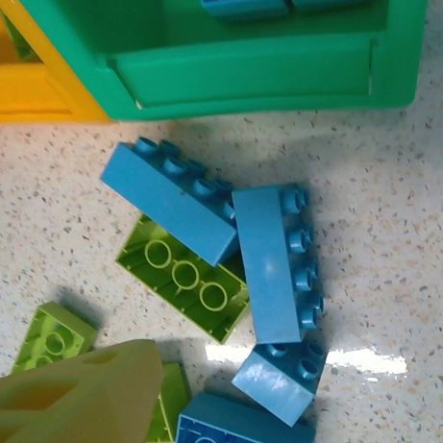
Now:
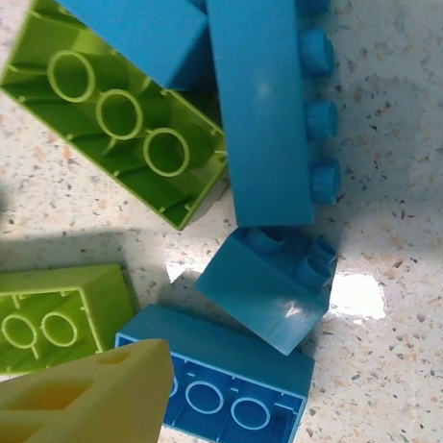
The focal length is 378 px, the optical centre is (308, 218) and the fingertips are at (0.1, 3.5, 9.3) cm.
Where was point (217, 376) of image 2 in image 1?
out of view
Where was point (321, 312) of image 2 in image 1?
[311, 397]
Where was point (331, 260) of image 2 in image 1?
[320, 359]
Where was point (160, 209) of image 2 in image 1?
[209, 331]
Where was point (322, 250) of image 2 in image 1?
[313, 352]
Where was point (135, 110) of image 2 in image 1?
[195, 272]
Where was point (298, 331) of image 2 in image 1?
[297, 410]
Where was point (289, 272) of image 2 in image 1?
[291, 370]
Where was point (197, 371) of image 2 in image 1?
[233, 440]
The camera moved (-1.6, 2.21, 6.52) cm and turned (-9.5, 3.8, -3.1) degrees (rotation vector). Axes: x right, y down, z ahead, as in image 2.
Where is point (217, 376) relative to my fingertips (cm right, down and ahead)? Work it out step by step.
In image 1: out of view, so can't triangulate
Estimated depth ≈ 12.3 cm
Right of the camera = (x - centre x) × depth / focal length = (217 - 308) × 12.3 / 378 = -3.0 cm
Down from the camera = (y - centre y) × depth / focal length = (376 - 218) × 12.3 / 378 = 5.1 cm
Offset = (right, down, depth) - fingertips = (-3.0, 5.1, 12.3) - (0.1, 3.5, 9.3) = (-3.1, 1.6, 3.0) cm
Would the fingertips close on that exact spot? no
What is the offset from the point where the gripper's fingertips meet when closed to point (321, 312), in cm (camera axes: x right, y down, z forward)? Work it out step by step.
In image 1: (311, 397)
Lens distortion: small
With the camera's turn undone = (311, 397) rotated by (9.5, -3.8, 3.1) degrees = (279, 325)
Parallax in x = 279 - 321 = -42 px
Pixels from centre = 279 - 308 = -29 px
Depth = (focal length × move right - pixels from centre × move ahead) / parallax = (378 × (-1.6) - (-29) × 6.52) / (-42) = (-604.8 - (-189.08)) / (-42) = -415.72 / (-42) = 9.9 cm
Right of the camera = (x - centre x) × depth / focal length = (321 - 308) × 9.9 / 378 = 0.3 cm
Down from the camera = (y - centre y) × depth / focal length = (312 - 218) × 9.9 / 378 = 2.5 cm
Offset = (right, down, depth) - fingertips = (0.3, 2.5, 9.9) - (0.1, 3.5, 9.3) = (0.2, -1.0, 0.6) cm
Would the fingertips close on that exact spot? maybe
